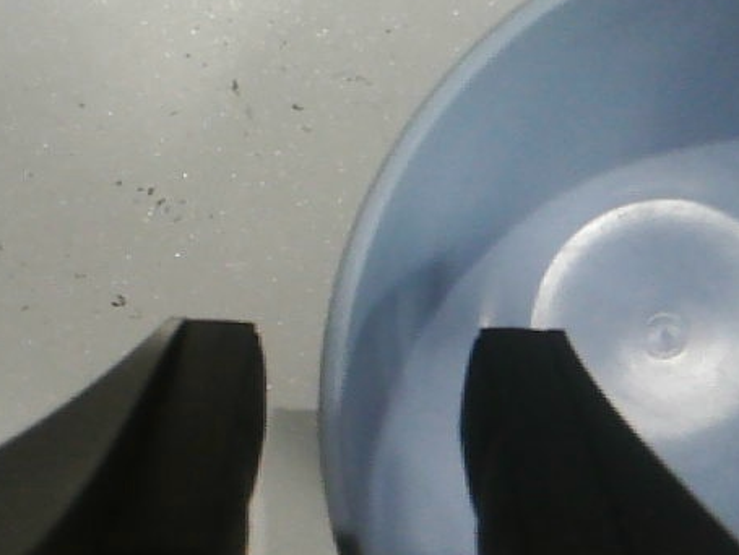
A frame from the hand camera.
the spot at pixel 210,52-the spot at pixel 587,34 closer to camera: spot at pixel 587,34
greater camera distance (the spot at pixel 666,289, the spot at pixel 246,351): spot at pixel 666,289
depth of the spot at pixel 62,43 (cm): 15.9
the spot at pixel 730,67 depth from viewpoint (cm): 13.7
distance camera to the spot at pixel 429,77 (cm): 16.1
